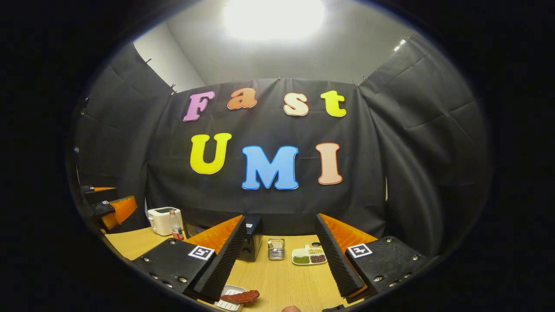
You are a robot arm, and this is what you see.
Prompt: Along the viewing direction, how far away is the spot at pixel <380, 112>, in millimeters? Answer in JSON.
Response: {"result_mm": 769}

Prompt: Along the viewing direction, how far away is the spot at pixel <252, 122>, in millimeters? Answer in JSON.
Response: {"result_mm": 927}

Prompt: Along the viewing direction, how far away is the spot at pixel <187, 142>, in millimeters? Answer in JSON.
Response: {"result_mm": 895}

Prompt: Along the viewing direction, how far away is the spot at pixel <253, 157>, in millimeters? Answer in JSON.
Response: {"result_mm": 868}

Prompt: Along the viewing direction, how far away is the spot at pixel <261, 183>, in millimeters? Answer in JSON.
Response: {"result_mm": 831}

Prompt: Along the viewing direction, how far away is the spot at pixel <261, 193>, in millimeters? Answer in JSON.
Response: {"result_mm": 819}

